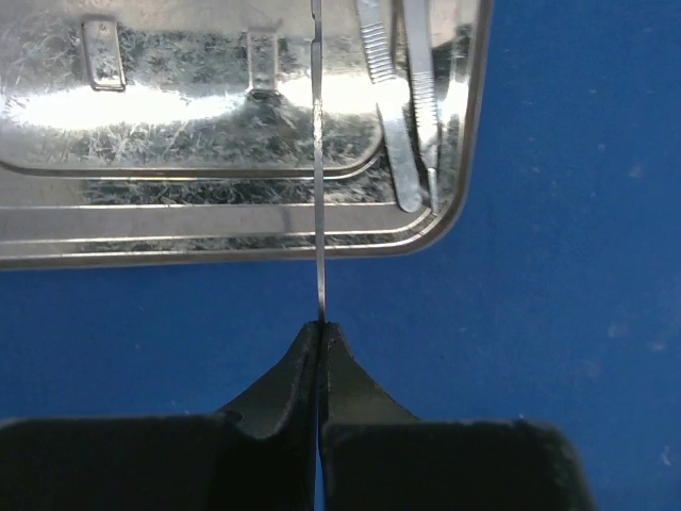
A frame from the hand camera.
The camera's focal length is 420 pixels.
What's the camera depth reading for the spot at (16, 365) (cm)? Round it. Spell it out.
nineteen centimetres
Estimate the distance from the camera to the spot at (86, 401). I need it in cm. Round it. Spell it out.
twenty centimetres
How far does the camera sit from the spot at (185, 195) (cm)? Round it. Spell it out.
eighteen centimetres
What's the distance between the spot at (296, 259) and the spot at (185, 195) (cm)? Round it. Spell it out.
six centimetres
What is the distance between the camera and the spot at (367, 465) (cm)? Round it. Spell it out.
three centimetres
How far is it from the spot at (71, 43) over to the spot at (103, 138) (cm)? Round it. Spell it out.
four centimetres
